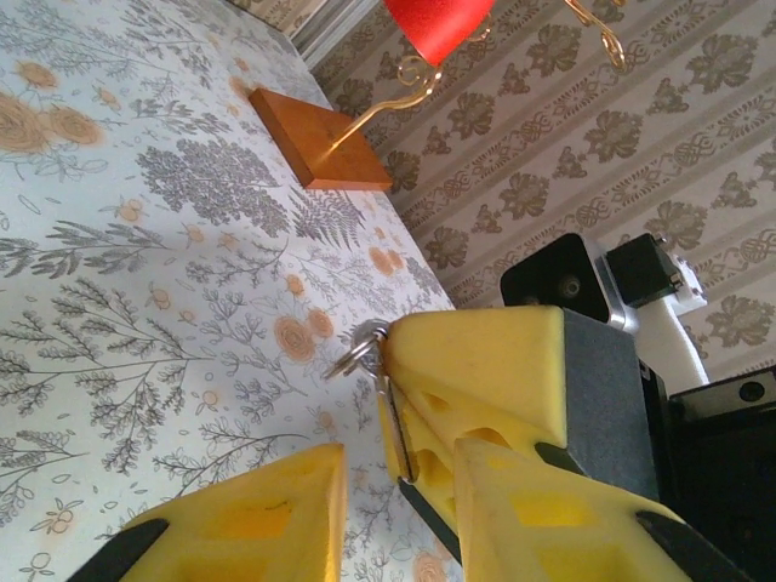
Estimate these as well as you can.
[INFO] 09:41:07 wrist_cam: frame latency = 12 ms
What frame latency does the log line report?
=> 12 ms
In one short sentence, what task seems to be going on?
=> A robot gripper seems to be handling a small metal ring or hook, perhaps to hang it on the gold-coloured stand.
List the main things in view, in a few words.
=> Yellow gripper fingers, metal rings, wooden base with gold-coloured arm, red object, black device, floral surface, patterned wallpaper
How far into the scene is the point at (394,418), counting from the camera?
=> about 10.3 cm
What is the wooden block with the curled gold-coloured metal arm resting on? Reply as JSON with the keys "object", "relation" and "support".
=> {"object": "wooden block", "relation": "on", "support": "floral-patterned surface"}
